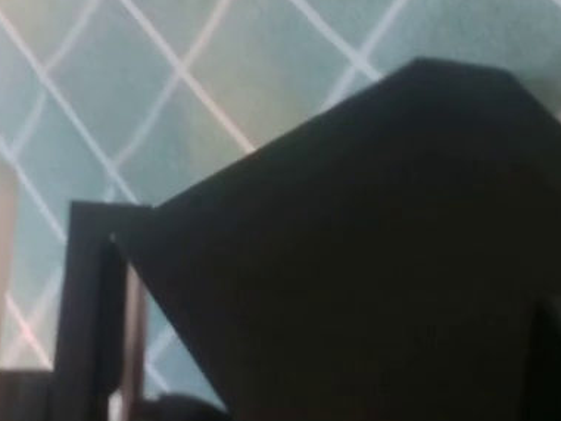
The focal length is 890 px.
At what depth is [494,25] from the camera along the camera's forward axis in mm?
232

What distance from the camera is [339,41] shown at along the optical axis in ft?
0.867

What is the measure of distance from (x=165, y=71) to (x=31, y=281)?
99 mm

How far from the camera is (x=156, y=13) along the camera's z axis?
12.55 inches

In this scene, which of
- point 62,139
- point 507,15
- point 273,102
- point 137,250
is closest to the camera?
point 137,250

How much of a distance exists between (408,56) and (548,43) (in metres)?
0.040

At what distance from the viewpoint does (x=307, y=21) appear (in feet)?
0.894

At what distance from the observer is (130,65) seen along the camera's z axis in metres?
0.328

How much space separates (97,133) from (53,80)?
0.037 meters

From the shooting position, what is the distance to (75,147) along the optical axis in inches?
13.68

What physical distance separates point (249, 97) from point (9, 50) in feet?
0.474

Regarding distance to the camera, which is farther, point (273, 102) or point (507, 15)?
point (273, 102)

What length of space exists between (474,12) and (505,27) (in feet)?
0.033

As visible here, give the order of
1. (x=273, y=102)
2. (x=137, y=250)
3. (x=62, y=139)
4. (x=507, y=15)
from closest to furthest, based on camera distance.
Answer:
(x=137, y=250), (x=507, y=15), (x=273, y=102), (x=62, y=139)

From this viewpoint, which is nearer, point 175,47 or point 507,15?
point 507,15

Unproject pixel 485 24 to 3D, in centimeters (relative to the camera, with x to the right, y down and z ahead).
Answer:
(5.3, -4.8, 23.3)

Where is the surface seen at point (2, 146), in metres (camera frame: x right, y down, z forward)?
(-0.120, -0.028, 0.382)

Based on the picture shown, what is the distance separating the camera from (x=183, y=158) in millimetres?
307

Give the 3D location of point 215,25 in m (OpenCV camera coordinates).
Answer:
(-0.022, -0.062, 0.299)

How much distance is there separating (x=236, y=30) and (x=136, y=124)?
5.7 centimetres

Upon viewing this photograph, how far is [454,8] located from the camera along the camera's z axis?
0.786 ft

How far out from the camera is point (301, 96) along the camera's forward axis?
27.3 centimetres
